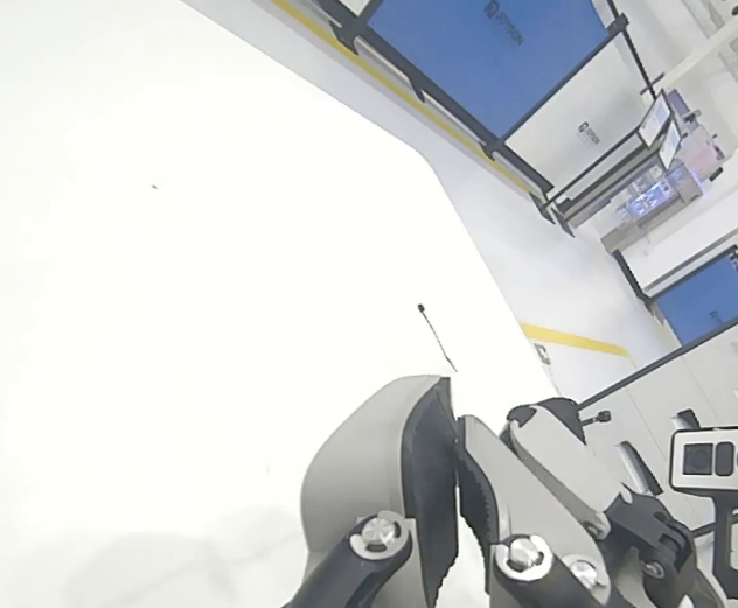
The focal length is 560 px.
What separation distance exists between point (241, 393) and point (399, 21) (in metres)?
2.607

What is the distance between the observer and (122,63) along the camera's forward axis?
16.02 inches

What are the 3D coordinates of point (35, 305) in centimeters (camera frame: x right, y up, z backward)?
(-14.3, -0.3, -25.7)

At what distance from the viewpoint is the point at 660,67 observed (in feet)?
13.363

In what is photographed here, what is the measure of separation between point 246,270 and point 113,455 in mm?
162

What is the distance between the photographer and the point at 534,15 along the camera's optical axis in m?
2.732

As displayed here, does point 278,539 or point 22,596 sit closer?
point 22,596

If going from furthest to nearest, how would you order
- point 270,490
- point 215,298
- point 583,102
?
point 583,102
point 215,298
point 270,490

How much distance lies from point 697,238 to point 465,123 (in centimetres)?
178.0

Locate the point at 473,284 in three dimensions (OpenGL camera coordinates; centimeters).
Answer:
(12.3, 2.2, -62.6)

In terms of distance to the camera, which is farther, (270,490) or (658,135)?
(658,135)

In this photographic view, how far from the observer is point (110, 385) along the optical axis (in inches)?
10.07

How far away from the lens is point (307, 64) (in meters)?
2.217

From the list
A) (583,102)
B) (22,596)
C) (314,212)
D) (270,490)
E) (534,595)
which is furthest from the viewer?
(583,102)

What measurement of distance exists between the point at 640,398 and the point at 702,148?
10.325 ft

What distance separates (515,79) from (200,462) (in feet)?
10.387

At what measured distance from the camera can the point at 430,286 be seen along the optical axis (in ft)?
1.798

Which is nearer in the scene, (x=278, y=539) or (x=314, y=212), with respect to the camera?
(x=278, y=539)

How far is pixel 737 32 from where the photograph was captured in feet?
12.391

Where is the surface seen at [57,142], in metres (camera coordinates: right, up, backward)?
(-0.160, 0.080, -0.325)

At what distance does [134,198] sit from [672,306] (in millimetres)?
4371

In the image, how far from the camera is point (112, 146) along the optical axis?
353 mm

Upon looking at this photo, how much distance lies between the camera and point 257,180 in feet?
1.445
